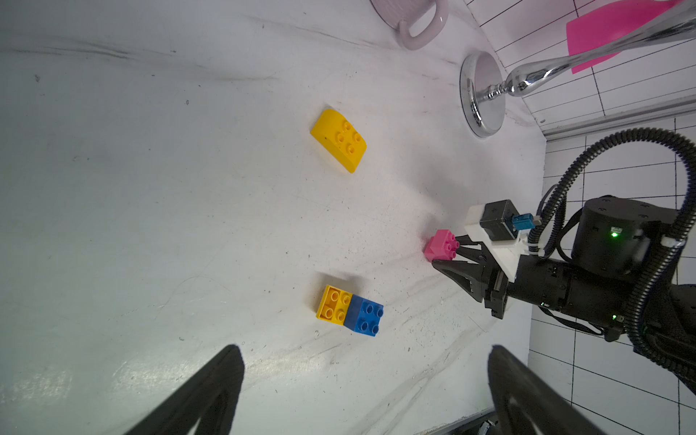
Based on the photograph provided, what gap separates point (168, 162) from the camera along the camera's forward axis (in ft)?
0.60

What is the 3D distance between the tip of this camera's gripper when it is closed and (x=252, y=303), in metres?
0.16

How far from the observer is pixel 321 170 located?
26.7cm

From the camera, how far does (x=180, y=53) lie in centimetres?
18.6

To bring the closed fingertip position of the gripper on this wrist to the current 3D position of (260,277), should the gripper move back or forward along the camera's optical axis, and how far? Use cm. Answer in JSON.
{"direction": "forward", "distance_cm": 13.0}

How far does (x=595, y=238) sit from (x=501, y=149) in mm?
399

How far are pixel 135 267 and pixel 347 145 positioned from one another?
0.668 feet

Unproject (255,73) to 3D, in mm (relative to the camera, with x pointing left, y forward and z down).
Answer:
(95, 222, -123)

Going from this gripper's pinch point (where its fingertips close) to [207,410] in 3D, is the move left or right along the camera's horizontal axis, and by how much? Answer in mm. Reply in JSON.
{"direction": "left", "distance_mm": 48}

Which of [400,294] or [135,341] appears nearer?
[135,341]

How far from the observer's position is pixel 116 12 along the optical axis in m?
0.16

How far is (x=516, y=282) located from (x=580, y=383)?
22.35 inches

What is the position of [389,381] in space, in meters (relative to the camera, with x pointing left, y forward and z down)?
(-0.041, 0.338, 0.210)

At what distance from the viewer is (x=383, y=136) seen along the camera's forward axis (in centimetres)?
32.7

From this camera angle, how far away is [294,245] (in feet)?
0.81

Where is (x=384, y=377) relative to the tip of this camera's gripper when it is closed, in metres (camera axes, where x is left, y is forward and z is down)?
(-0.032, 0.235, 0.150)

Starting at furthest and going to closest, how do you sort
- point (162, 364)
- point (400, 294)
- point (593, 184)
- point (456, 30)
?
point (593, 184)
point (456, 30)
point (400, 294)
point (162, 364)

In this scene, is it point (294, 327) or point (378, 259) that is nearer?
point (294, 327)

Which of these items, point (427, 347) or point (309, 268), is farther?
point (427, 347)

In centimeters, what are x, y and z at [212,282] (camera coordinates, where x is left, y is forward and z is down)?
(12.1, 20.0, 4.9)

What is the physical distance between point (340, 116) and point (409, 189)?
151mm

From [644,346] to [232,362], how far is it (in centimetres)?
34.0

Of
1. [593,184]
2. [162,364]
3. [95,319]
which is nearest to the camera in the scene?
[95,319]

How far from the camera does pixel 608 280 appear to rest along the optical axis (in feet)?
0.81

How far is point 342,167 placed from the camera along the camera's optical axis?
0.28 meters

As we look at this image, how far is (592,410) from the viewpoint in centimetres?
58.0

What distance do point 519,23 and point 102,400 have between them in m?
0.73
